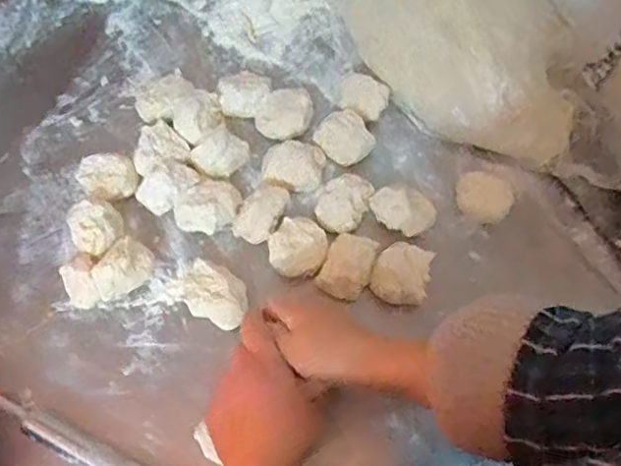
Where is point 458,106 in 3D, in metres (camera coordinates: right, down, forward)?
(0.146, -0.125, 0.601)

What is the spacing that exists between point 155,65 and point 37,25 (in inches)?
6.30

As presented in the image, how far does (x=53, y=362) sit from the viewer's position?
0.52m

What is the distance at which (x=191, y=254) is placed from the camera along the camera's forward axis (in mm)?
577

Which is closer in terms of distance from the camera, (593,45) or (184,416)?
(184,416)

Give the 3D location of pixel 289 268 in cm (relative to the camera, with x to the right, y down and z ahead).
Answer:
(-2.0, 3.3, 55.5)

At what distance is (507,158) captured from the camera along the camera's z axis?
61.4cm

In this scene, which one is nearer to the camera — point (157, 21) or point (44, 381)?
point (44, 381)

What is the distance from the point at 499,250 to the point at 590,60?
0.766 feet

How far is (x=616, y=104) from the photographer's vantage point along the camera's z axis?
637 mm

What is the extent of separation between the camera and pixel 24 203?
59.2cm

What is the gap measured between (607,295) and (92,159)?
517 mm

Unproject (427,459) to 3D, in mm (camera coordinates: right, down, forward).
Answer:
(97, 188, 502)

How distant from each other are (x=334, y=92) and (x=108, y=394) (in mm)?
385

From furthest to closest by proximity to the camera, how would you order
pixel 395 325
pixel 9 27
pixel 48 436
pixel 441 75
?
pixel 9 27, pixel 441 75, pixel 395 325, pixel 48 436

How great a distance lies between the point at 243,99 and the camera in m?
0.63

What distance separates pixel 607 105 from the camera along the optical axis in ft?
2.12

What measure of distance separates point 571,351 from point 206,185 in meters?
0.36

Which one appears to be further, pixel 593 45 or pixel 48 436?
pixel 593 45

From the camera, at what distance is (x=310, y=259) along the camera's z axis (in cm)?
55.7

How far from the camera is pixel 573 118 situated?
0.63 metres

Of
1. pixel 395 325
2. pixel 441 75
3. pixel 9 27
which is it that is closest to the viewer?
pixel 395 325

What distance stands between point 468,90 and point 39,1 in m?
0.52
